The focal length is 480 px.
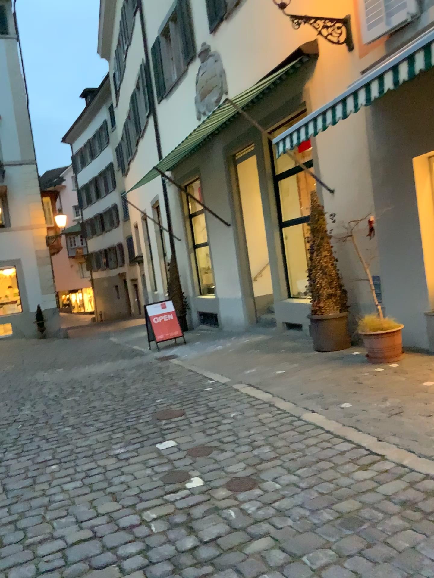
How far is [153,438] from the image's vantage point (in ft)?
13.1

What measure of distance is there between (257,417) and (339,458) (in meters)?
1.17

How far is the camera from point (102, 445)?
3.95 metres

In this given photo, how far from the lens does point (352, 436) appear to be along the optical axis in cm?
347

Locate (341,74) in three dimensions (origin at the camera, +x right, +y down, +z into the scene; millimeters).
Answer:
(1138, -1891, 4355)

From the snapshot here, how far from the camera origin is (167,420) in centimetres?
446

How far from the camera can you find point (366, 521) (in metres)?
2.36

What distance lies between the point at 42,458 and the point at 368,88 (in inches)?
154

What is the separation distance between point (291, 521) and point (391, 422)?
1457 millimetres

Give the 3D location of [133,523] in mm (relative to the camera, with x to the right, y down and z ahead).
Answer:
(-449, 1313, 2611)

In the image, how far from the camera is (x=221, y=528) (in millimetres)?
2469

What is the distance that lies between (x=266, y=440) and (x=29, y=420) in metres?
2.59

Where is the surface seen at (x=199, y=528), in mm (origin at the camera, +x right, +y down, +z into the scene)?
(-89, 1278, 2494)

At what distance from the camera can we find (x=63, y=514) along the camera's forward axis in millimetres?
2805

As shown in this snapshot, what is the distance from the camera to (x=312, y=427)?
12.5 feet

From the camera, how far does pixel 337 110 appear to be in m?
4.31
